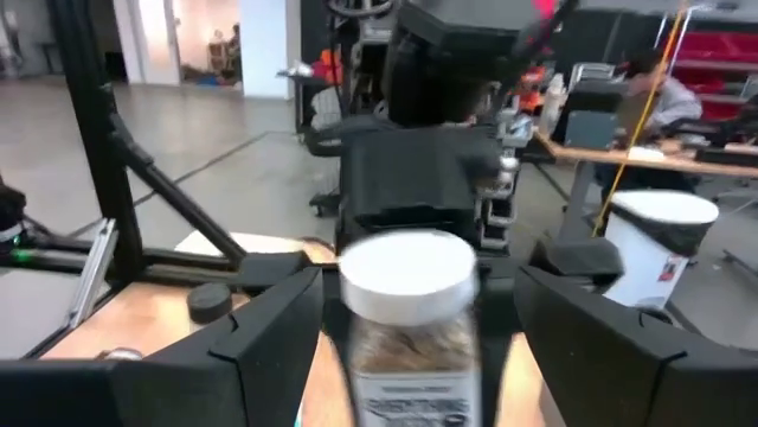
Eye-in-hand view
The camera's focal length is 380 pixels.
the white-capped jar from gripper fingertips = 0.015 metres.
